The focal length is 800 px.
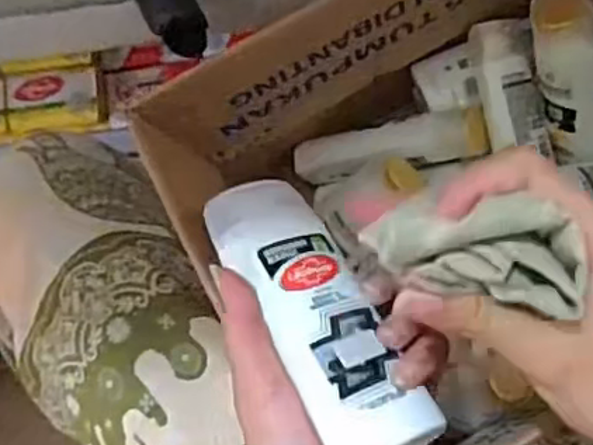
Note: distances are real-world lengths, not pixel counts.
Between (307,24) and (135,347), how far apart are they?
19.4 centimetres

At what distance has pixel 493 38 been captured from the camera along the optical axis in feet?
1.568

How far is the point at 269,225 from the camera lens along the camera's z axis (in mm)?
350

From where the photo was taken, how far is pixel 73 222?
489mm

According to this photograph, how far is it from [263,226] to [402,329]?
7.4 centimetres

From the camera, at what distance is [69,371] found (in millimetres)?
465

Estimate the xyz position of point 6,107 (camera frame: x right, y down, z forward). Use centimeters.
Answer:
(-23.9, -9.7, 74.5)

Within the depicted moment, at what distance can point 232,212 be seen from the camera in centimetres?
35.7

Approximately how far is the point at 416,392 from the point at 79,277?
0.757 ft

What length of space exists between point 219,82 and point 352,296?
0.146 m

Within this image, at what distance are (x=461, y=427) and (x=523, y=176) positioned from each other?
22.7 centimetres

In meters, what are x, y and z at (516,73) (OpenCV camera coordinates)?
(0.132, -0.090, 0.467)

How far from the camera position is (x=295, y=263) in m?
0.335

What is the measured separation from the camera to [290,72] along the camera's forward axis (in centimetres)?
43.7

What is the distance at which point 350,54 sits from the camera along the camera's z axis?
453 mm

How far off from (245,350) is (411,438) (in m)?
0.073

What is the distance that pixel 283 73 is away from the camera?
1.428 feet

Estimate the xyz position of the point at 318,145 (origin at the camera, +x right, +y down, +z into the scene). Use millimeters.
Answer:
(16, -51, 539)
